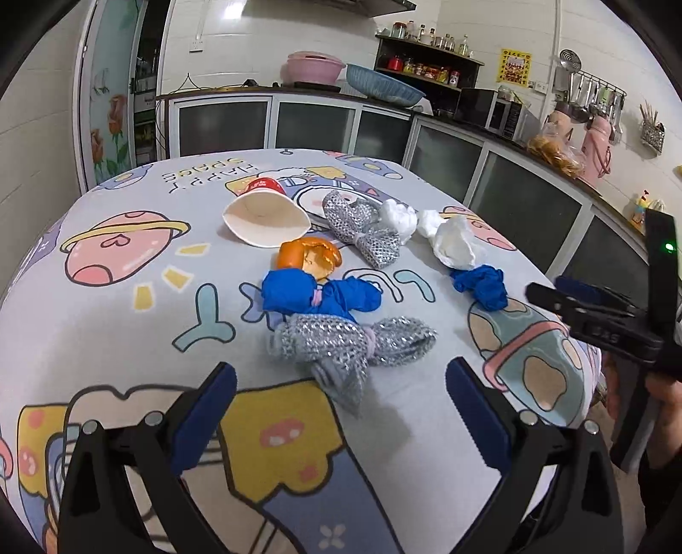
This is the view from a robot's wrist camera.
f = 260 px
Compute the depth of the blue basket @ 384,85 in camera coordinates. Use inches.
About 45.3 in from the camera.
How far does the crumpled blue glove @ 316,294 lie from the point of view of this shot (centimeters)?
Somewhere near 18.9 cm.
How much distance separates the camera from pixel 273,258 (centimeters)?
25.1 cm or so.
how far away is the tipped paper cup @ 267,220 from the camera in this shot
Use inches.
It's 9.9 in away.
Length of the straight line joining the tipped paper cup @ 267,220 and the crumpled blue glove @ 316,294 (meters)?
Looks like 0.113 m.
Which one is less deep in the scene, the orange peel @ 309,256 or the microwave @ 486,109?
The orange peel is the nearer one.
